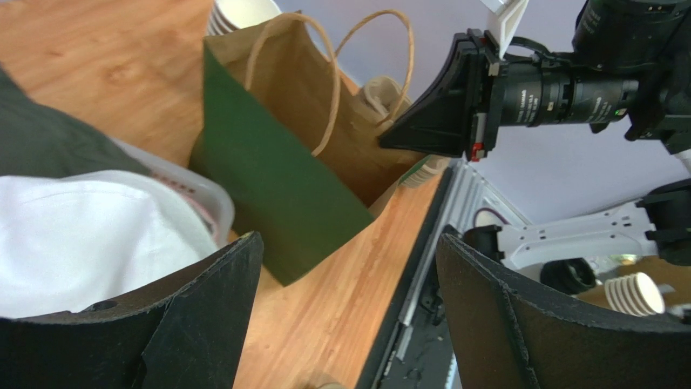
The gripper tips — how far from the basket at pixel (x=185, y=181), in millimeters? 312 millimetres.
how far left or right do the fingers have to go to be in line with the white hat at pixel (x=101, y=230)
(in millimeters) Something like 184 millimetres to the left.
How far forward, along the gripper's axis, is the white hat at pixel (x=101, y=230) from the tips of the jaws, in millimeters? The white hat at pixel (x=101, y=230) is 64 millimetres ahead.
